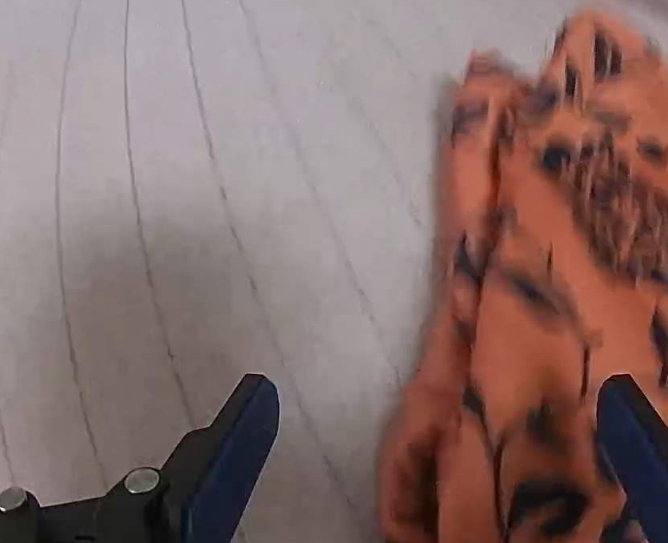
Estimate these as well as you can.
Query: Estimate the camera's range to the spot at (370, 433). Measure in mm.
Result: 156
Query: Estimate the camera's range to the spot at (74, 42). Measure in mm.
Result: 230
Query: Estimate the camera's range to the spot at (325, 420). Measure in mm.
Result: 157
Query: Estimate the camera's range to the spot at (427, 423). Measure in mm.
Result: 142
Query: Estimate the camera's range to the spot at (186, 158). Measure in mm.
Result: 199
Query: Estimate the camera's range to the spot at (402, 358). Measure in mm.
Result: 168
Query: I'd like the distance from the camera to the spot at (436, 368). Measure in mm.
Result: 156
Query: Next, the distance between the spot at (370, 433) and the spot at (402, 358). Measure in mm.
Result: 29
